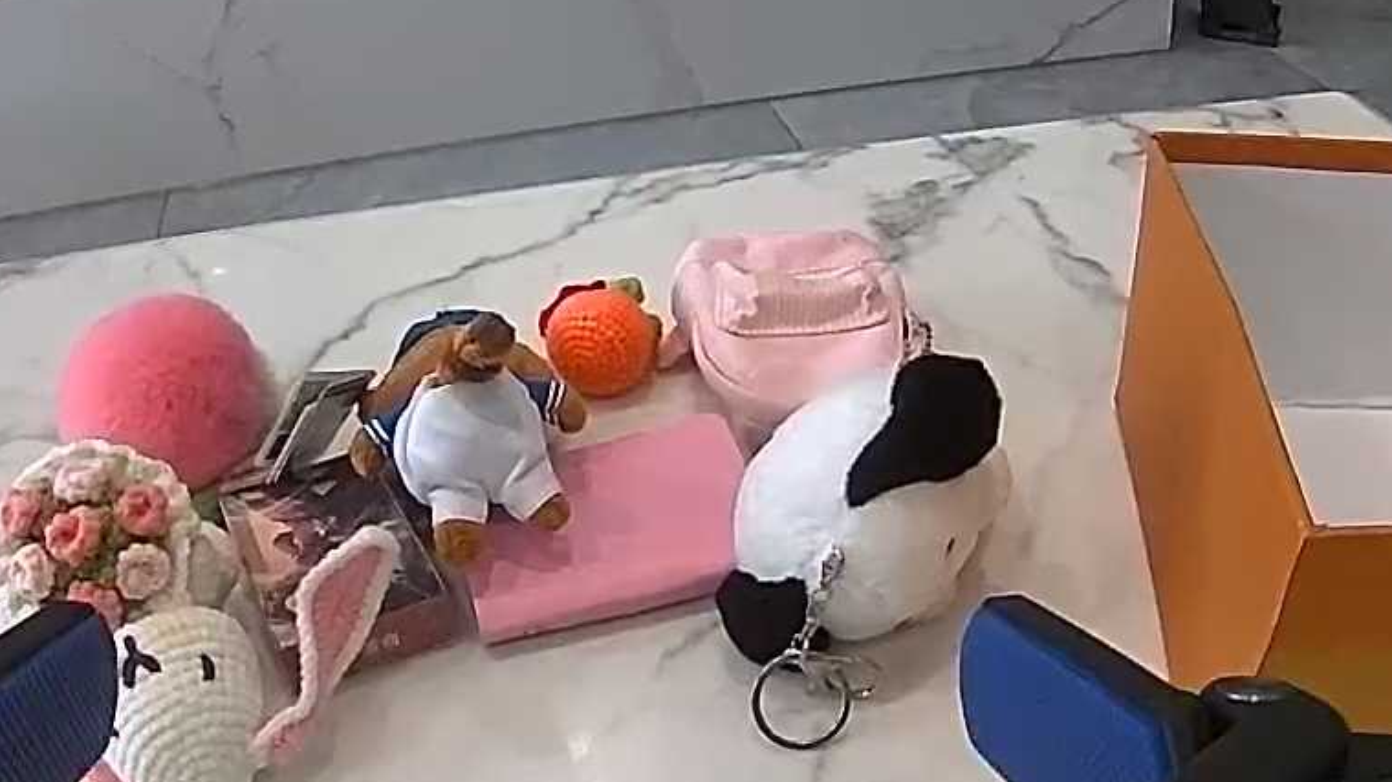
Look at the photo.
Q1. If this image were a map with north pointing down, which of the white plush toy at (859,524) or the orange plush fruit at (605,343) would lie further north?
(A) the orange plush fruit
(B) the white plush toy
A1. (B)

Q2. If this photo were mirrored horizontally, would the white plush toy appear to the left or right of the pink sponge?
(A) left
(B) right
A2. (A)

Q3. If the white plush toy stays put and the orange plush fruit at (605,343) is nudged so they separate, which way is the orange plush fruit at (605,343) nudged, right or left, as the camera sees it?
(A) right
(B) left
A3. (B)

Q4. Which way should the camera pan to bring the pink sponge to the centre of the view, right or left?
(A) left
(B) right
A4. (A)

